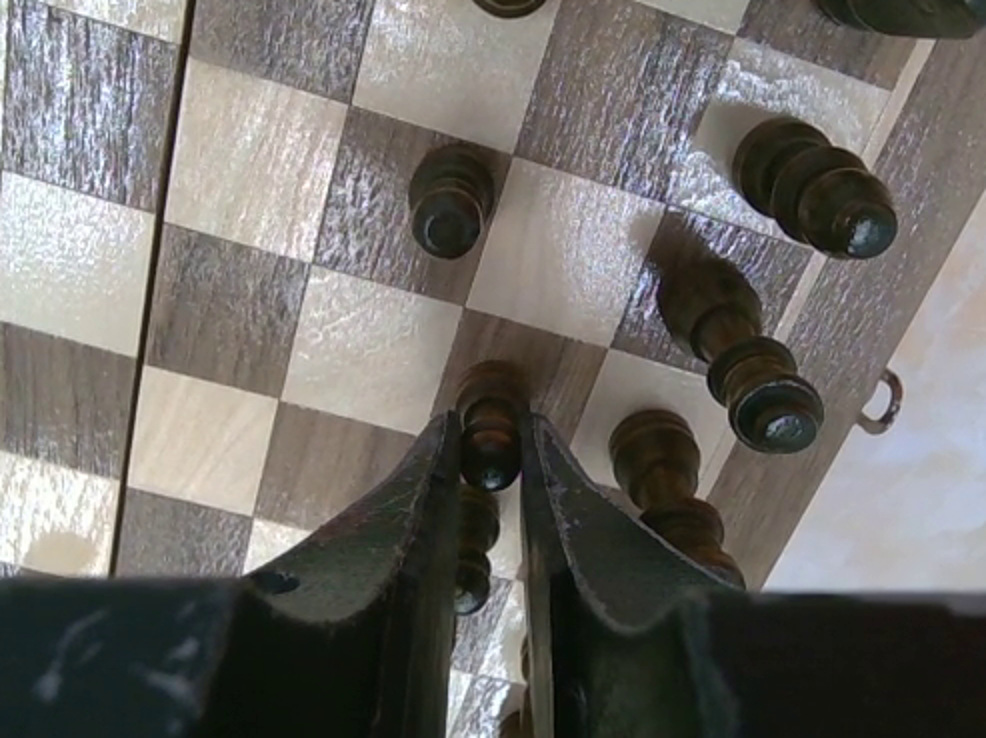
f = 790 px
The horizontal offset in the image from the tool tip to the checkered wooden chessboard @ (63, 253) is eight centimetres left.
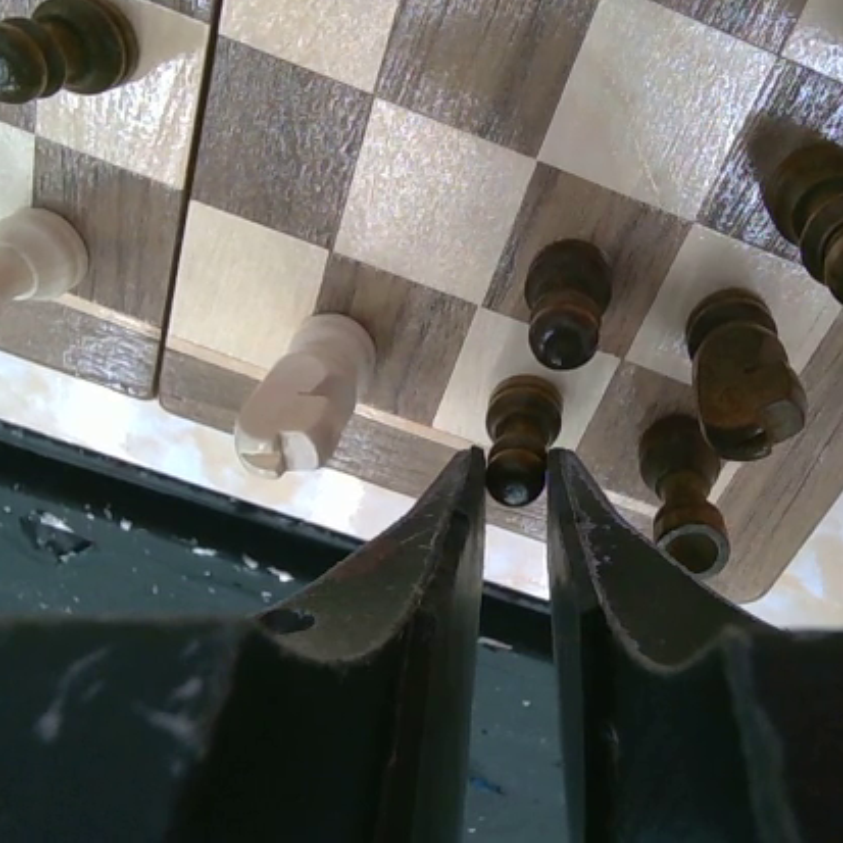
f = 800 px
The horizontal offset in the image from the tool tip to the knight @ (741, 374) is four centimetres right.
